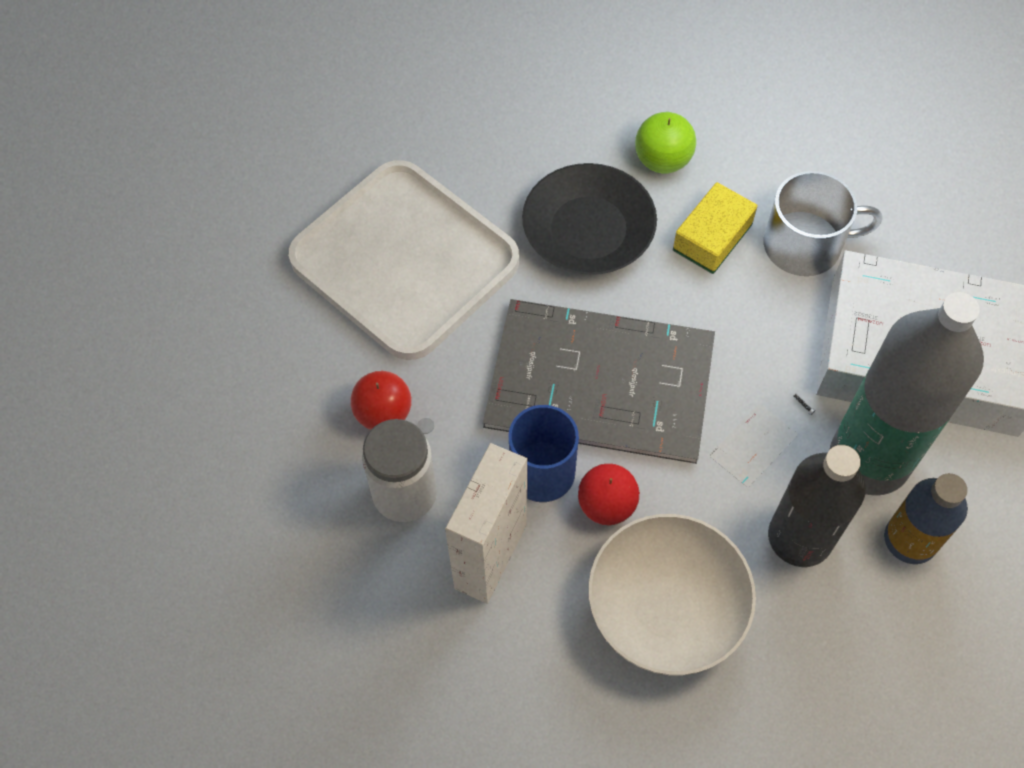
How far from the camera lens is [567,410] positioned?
134.5 cm

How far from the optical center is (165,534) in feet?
4.253

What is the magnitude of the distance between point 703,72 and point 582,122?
0.571 ft

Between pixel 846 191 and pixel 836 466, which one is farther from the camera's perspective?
pixel 846 191

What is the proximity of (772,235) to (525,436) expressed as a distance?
14.79 inches

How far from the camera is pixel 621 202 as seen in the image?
4.843 feet

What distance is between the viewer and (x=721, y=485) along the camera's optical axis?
1317 mm

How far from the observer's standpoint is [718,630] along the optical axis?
1.232 metres

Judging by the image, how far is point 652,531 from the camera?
126.1cm

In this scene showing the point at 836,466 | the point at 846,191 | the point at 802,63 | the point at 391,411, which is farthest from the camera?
the point at 802,63

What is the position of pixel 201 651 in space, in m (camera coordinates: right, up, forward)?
(-0.309, -0.266, 1.239)

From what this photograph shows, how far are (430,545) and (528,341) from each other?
0.256m

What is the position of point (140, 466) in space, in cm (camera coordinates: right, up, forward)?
(-39.7, -8.8, 133.2)

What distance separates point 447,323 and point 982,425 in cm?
59.0

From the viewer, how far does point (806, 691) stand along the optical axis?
1216mm

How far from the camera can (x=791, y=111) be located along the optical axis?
5.075ft

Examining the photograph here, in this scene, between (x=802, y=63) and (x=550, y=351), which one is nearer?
(x=550, y=351)
